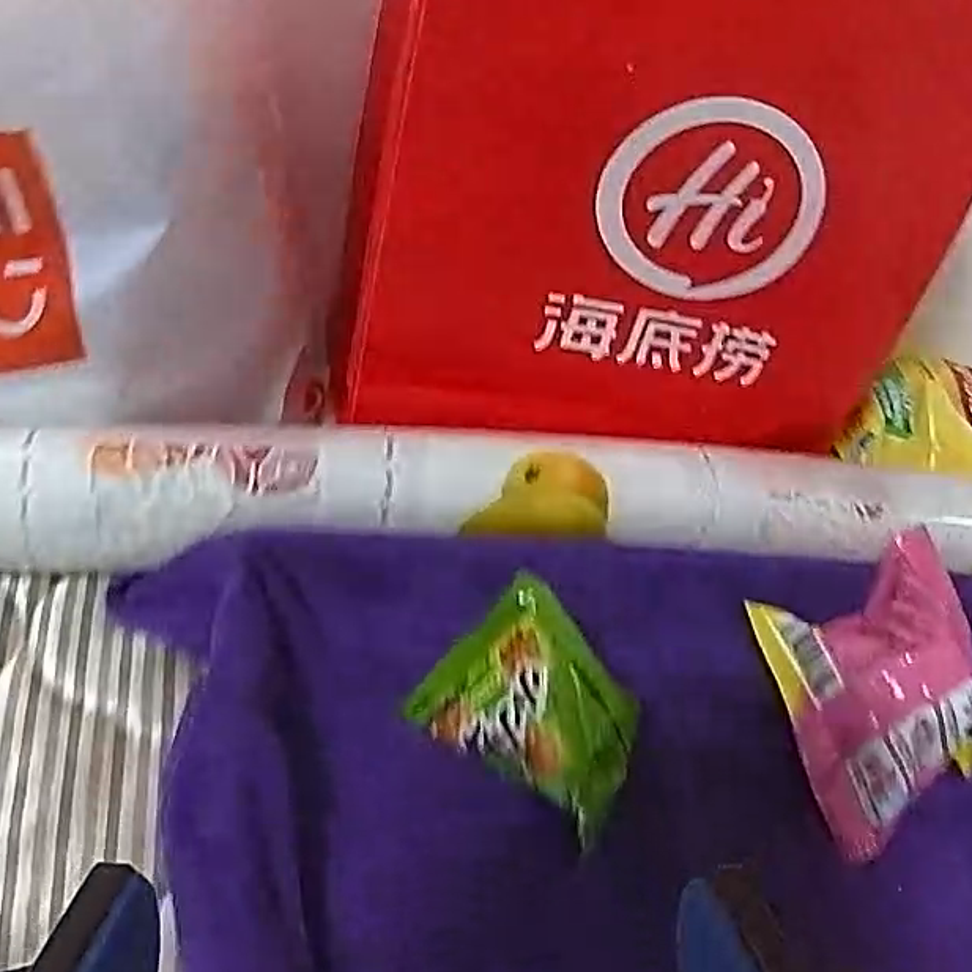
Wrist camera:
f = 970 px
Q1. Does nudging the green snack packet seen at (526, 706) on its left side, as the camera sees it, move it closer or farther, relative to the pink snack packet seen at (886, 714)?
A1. closer

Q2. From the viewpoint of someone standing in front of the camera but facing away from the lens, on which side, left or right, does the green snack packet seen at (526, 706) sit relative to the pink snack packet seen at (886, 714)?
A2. left

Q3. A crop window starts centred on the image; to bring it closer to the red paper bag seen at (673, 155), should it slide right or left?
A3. right

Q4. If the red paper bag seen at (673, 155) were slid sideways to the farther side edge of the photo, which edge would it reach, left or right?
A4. left

